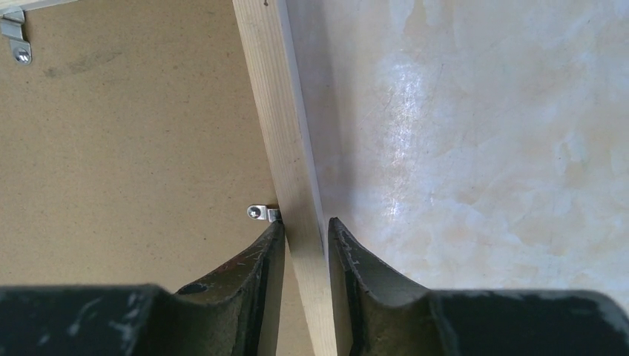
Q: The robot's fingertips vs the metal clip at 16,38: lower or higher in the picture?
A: The robot's fingertips are lower in the picture.
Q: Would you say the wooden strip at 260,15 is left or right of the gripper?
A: That's left.
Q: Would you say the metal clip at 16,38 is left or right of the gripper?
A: That's left.
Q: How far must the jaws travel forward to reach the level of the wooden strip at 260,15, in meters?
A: 0.030 meters in the pointing direction.
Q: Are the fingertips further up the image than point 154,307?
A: Yes.
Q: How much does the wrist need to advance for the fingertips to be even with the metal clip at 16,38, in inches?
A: Around 1.6 inches forward.
